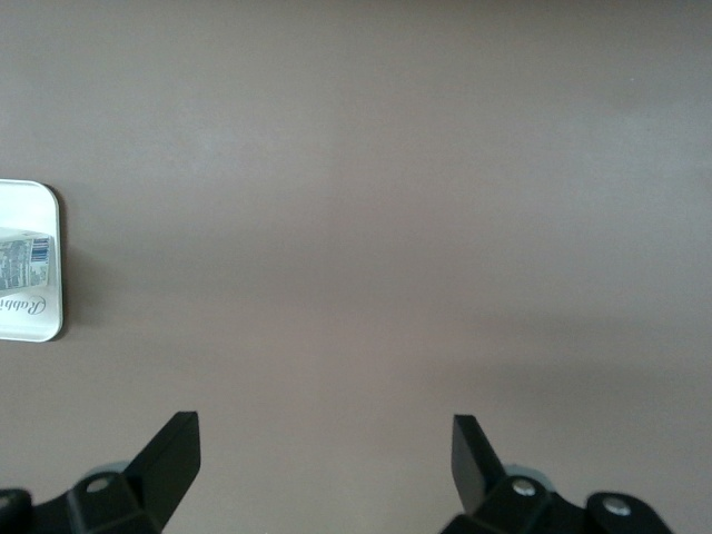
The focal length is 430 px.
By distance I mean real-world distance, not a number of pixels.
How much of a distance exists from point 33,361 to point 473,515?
717mm

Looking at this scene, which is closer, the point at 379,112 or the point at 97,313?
the point at 379,112

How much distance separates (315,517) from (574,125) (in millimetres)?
634

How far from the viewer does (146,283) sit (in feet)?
1.915

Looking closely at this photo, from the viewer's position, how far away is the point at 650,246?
0.536 m

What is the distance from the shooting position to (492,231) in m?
0.545

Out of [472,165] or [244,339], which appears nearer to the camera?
[472,165]

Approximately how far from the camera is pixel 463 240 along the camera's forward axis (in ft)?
1.802

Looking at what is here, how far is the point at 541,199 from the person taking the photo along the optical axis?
53.6 cm

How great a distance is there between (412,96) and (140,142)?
1.162 feet

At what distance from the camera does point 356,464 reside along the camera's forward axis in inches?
23.67

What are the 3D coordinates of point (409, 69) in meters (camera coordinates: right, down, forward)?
(0.063, -0.244, 0.524)

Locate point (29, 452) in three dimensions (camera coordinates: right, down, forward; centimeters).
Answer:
(-48.7, 27.1, 63.1)

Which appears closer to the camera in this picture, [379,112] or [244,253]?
[379,112]

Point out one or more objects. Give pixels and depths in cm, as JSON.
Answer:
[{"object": "tray", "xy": [32, 326], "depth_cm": 59.5}]

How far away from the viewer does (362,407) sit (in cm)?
58.9

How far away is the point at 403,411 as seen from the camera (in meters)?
0.586

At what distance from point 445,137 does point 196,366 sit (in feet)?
1.483
